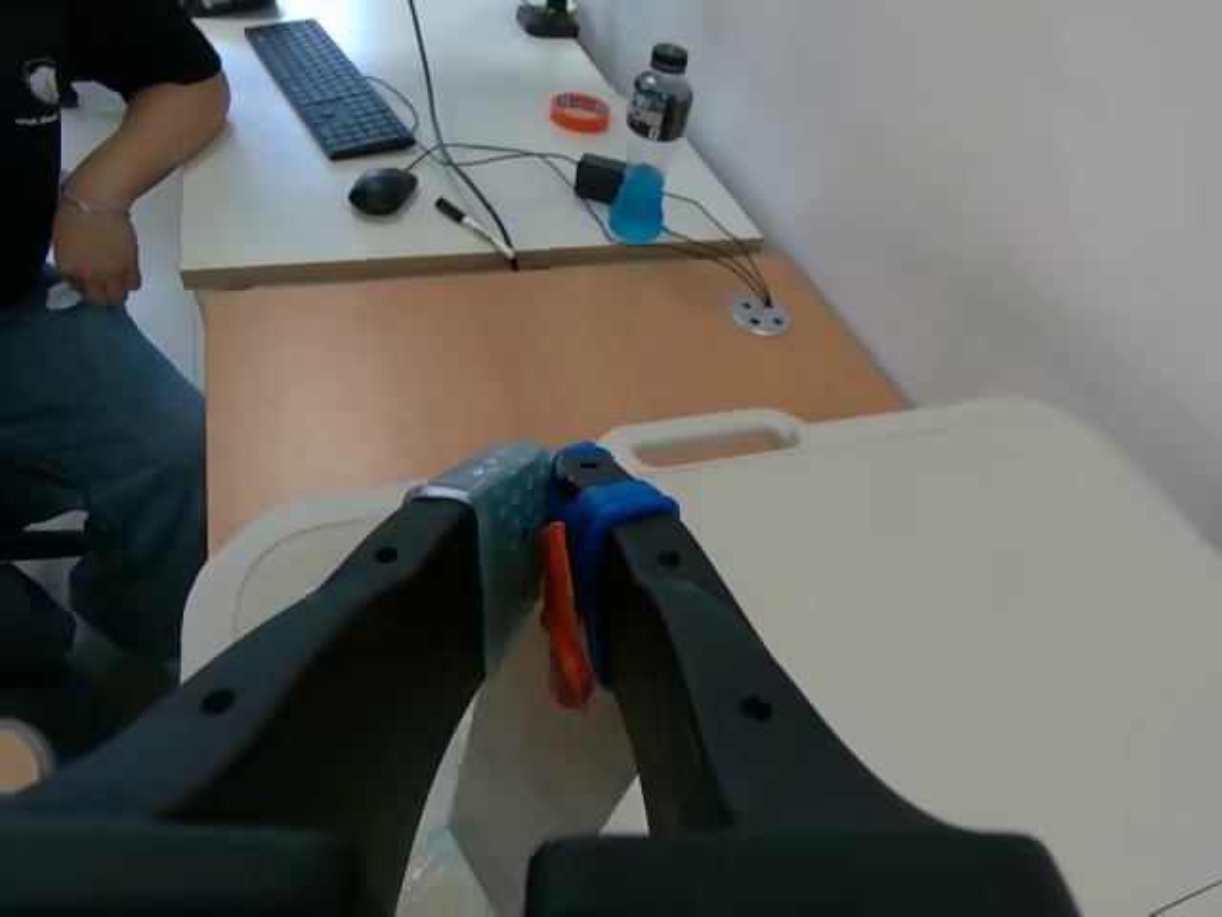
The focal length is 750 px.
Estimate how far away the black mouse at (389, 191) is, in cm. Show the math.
Physical size ≈ 7.2 cm
Endpoints: (350, 191), (413, 191)
Apparent size = 413 − 350 = 63 px
Distance = focal length × physical size / apparent size = 750 × 7.2 / 63 = 85.7 cm
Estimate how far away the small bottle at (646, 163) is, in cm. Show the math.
Physical size ≈ 22.5 cm
Endpoints: (629, 242), (674, 44)
Apparent size = √((674 − 629)² + (242 − 44)²) = 203 px
Distance = focal length × physical size / apparent size = 750 × 22.5 / 203 = 83.1 cm
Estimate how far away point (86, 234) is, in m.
0.785
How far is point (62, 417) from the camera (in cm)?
83.6
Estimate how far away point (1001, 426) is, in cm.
47.4
